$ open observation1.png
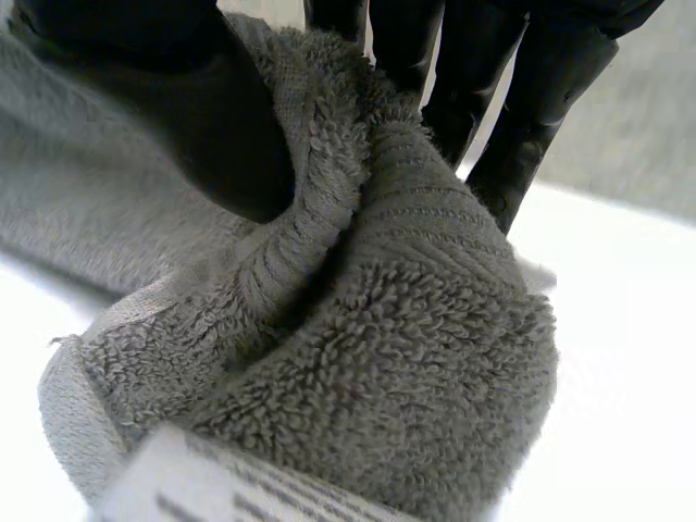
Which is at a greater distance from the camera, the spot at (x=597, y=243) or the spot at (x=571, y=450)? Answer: spot at (x=597, y=243)
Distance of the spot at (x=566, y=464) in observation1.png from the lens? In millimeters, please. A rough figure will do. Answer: 261
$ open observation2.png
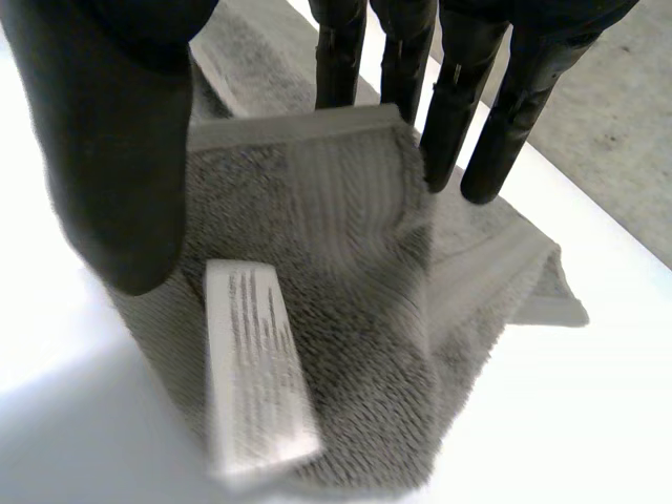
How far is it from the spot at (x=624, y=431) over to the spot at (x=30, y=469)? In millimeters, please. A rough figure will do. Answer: 405
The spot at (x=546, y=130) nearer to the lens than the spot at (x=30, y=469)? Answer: no
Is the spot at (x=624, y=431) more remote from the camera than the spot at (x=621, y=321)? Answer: no
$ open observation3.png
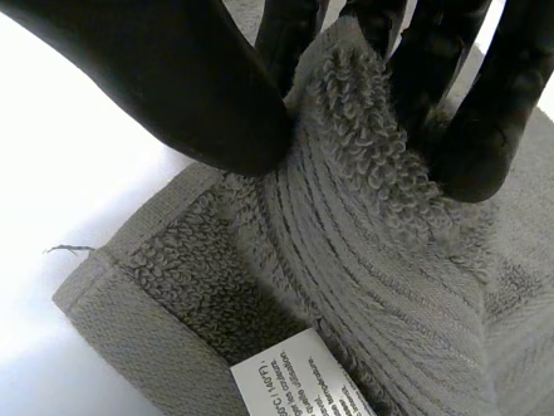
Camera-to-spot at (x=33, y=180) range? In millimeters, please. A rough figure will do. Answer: 240
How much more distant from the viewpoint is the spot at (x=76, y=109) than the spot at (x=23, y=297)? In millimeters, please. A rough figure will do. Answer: 56
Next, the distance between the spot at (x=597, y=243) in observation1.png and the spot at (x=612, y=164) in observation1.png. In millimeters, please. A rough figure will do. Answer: 204
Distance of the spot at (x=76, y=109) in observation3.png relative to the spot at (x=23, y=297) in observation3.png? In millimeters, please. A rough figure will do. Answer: 105
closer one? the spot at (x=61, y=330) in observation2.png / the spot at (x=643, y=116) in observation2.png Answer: spot at (x=61, y=330) in observation2.png
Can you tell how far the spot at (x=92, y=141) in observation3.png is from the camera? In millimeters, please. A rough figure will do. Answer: 260
